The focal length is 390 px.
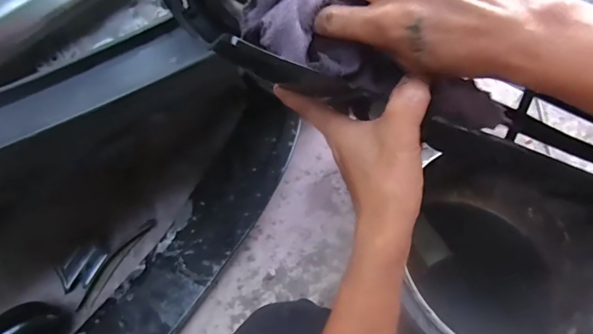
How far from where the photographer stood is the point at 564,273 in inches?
23.47

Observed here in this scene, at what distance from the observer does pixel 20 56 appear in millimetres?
533

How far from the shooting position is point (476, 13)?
0.25 m

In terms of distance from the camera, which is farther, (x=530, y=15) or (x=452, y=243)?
(x=452, y=243)

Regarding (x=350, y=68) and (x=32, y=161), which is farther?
(x=32, y=161)

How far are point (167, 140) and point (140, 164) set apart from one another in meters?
0.10

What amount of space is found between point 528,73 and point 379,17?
3.92 inches

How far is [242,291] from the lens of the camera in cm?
84.4

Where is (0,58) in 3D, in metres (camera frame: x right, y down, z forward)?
(-0.387, -0.142, 0.514)

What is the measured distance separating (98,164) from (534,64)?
876 mm

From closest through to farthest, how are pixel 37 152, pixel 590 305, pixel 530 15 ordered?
pixel 530 15, pixel 590 305, pixel 37 152

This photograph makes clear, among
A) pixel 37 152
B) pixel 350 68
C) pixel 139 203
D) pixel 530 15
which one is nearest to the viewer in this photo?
pixel 530 15

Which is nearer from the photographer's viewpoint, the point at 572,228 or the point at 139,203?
the point at 572,228

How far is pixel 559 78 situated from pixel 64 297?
968mm

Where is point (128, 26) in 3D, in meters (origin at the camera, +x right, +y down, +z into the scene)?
(-0.267, -0.222, 0.625)

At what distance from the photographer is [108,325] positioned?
29.69 inches

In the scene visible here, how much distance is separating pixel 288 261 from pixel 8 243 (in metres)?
0.62

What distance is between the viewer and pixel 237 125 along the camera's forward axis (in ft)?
2.87

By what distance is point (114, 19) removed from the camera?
60.6 cm

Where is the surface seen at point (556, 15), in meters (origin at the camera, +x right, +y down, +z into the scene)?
(0.157, -0.092, 0.238)

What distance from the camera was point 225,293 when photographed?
84.1 centimetres

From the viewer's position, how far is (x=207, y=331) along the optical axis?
794mm

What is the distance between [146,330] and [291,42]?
26.36 inches
